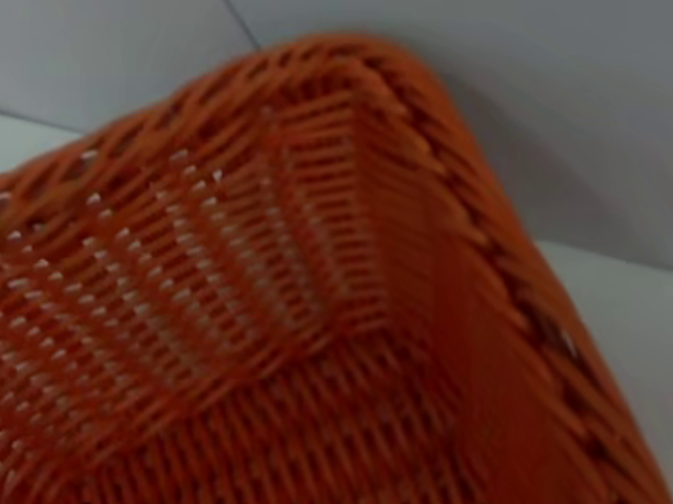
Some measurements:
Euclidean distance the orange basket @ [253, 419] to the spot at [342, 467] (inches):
1.4
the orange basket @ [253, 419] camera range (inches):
14.0
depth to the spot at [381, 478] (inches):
13.0
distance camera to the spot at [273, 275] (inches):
13.4
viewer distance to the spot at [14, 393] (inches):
13.8
